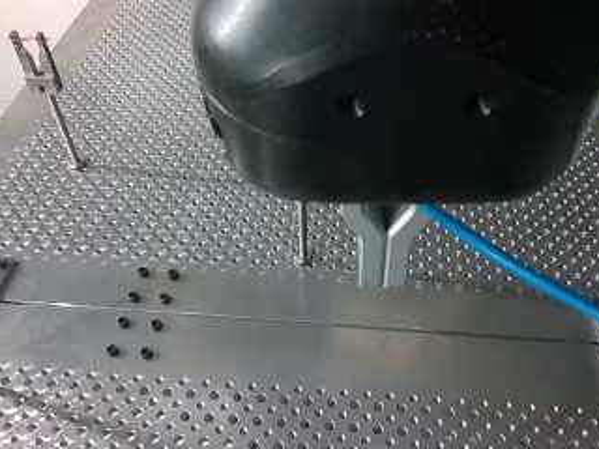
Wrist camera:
From the camera's point of view, is pixel (493,401) more than 46 inches away?
No.
Could you estimate how far pixel (231,348) is from the camera (inches)? Digits only.
20.6
Quick one: depth of pixel (350,249) (inches)? Digits only.
23.6
please estimate depth for pixel (525,420)
Report lengths in inches. Digits only.
18.5
Tell me the distance from the viewpoint to pixel (581,161). Report lengths in inches. Digits only.
27.3
Next, the distance between pixel (581,161) and pixel (21,150). Report lengths in inches. Digits only.
27.1
What's the camera depth reading for pixel (588,212) (inches)? Digits only.
24.9
